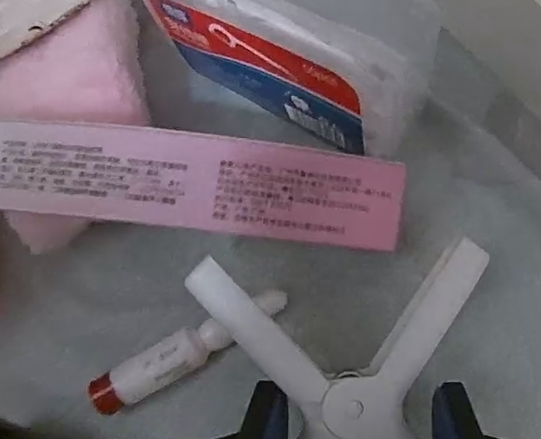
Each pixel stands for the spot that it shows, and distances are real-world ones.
d(point (268,255), point (349,311)) - 0.035 m.
camera depth of the white clip at pixel (356,425) - 0.107 m.
greater camera distance (point (366,304), point (170,93)) - Point (170,93).
point (268,255) depth from viewpoint - 0.181 m.
sensor-to-point (212,345) distance - 0.170 m.
point (366,304) to the white clip at pixel (356,425) dist - 0.066 m.
